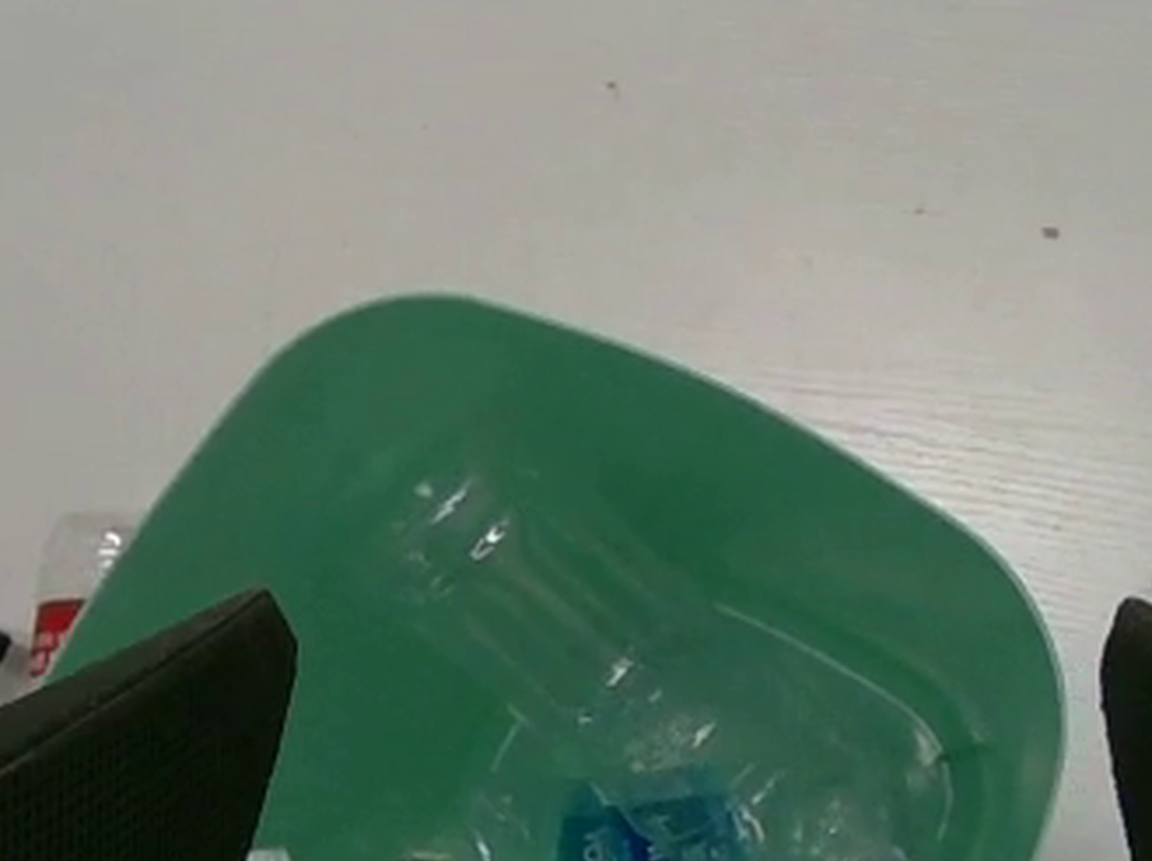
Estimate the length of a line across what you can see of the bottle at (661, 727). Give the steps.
True size: about 6.5 cm
Endpoints: (606, 788), (753, 629)
Size in the image = sqrt((753 - 606)^2 + (788 - 629)^2) = 217 px
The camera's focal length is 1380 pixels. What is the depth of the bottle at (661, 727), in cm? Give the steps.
Distance = focal length * true size / size in the image = 1380 * 6.5 / 217 = 41.3 cm
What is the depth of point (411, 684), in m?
0.413
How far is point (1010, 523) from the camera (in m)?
0.542
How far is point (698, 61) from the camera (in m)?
0.614
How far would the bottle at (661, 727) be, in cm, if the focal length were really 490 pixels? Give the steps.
Distance = focal length * true size / size in the image = 490 * 6.5 / 217 = 14.7 cm
